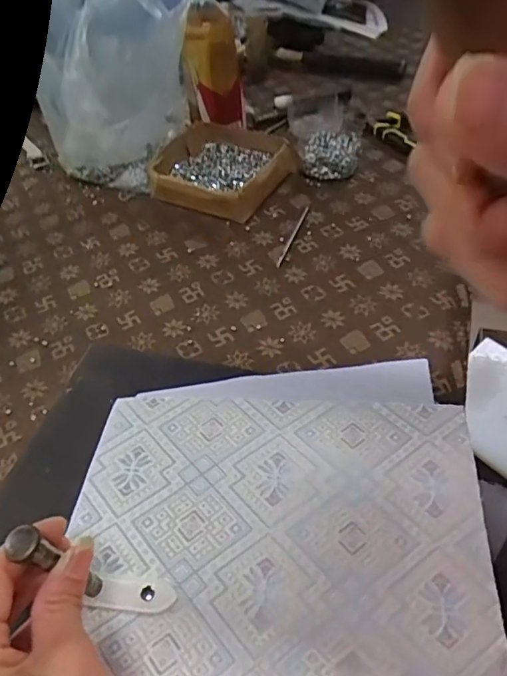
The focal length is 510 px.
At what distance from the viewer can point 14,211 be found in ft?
1.996

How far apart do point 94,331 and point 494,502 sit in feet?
1.310

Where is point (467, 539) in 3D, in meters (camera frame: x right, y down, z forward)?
(0.132, 0.125, 0.317)

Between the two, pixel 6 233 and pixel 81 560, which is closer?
pixel 81 560

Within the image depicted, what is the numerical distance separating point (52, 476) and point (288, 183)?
404 millimetres

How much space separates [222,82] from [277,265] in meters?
0.261

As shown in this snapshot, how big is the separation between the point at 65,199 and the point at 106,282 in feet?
0.540

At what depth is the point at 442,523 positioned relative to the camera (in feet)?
1.061

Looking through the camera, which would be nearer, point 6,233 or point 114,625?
point 114,625

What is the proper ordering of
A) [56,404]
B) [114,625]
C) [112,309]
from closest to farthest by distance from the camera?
[114,625], [56,404], [112,309]

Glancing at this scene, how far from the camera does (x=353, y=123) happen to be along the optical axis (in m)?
0.664

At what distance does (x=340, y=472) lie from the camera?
0.350 metres

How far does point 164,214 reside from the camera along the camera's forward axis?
0.576m

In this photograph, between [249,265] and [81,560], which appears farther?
[249,265]

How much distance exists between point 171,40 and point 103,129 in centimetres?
12.6

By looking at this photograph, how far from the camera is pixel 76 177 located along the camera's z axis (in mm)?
631

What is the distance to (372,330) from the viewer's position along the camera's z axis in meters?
0.447

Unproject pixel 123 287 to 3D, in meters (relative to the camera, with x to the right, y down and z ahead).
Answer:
(-0.129, -0.050, 0.510)

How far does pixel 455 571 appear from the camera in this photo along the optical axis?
0.306 metres

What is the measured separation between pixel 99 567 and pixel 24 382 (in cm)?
18.8

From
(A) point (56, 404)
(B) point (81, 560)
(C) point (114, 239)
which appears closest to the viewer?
(B) point (81, 560)

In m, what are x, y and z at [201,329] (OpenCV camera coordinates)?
(-0.047, -0.008, 0.466)

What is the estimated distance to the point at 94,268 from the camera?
532 millimetres
